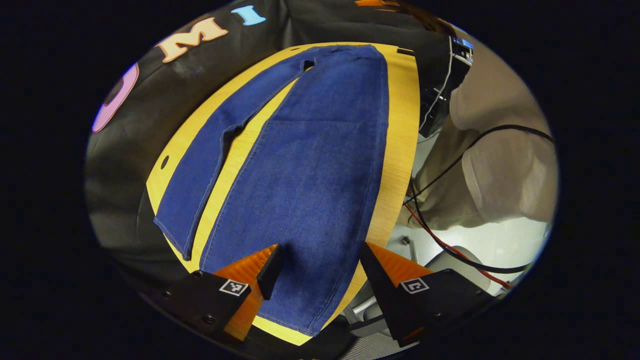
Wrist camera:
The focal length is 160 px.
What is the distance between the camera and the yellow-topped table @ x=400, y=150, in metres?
Roughly 0.184 metres from the viewpoint.
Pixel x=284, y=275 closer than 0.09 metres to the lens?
no
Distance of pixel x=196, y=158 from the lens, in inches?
About 10.3 inches from the camera.
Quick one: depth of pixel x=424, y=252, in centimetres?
Estimated at 77.4 centimetres.
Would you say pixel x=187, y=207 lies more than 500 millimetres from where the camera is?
no
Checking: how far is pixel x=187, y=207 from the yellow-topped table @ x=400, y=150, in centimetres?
Around 36.3 centimetres.
